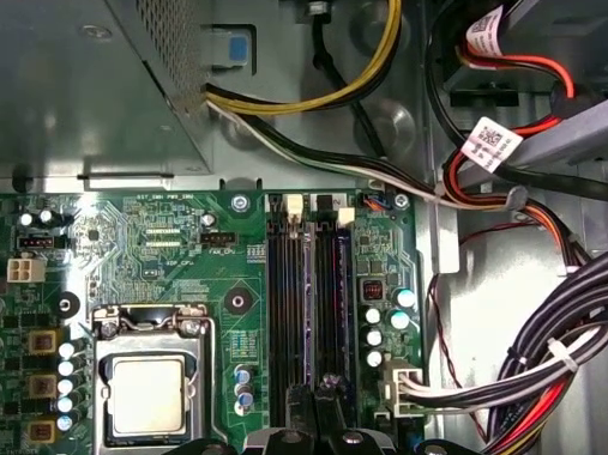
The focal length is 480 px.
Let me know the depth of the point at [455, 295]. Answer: Roughly 23.1 centimeters.
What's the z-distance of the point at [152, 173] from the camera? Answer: The point at [152, 173] sits about 21.2 centimeters away.
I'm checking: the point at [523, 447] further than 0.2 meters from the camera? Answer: no
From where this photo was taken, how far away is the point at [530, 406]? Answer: About 16.4 centimeters.
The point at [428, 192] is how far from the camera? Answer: Approximately 20.7 centimeters.
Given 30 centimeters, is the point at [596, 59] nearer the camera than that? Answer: yes
